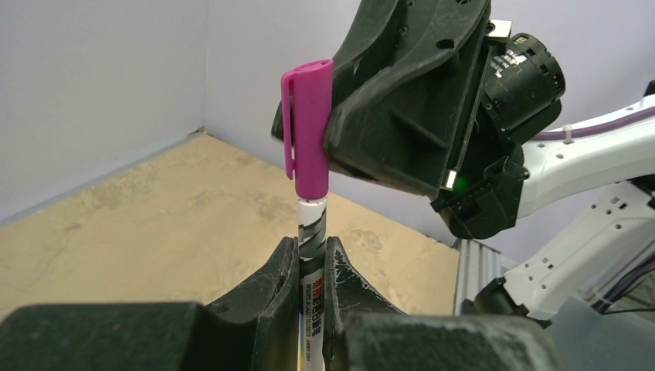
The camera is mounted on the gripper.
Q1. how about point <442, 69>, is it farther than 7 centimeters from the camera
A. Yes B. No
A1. A

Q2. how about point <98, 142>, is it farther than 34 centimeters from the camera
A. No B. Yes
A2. B

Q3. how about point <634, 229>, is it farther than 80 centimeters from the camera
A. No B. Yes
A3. A

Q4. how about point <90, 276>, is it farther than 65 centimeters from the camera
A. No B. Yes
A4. A

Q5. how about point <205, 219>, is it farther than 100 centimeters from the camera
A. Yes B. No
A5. B

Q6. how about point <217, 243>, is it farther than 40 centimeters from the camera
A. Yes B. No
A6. A

